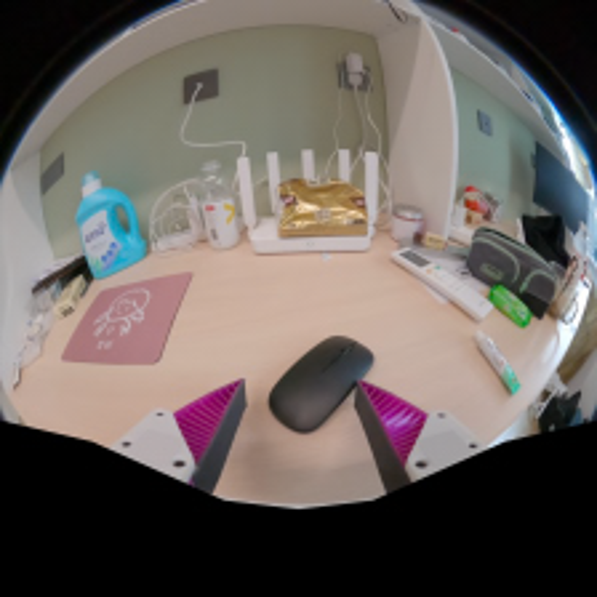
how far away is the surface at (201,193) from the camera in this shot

About 0.491 m.

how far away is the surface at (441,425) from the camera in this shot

About 0.084 m.

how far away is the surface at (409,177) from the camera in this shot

About 0.448 m.

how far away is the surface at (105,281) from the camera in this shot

About 0.422 m.

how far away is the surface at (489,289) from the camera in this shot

About 0.302 m.

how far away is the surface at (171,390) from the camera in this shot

About 0.208 m.

